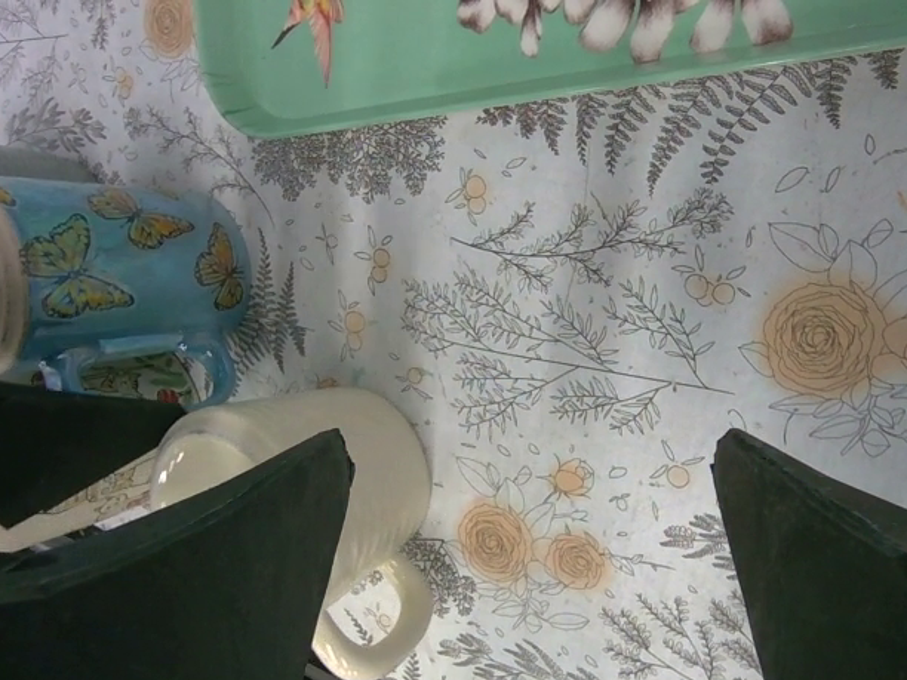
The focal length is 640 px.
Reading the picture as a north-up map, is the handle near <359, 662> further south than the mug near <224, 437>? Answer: Yes.
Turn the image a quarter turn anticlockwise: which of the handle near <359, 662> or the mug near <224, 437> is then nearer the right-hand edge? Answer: The handle.
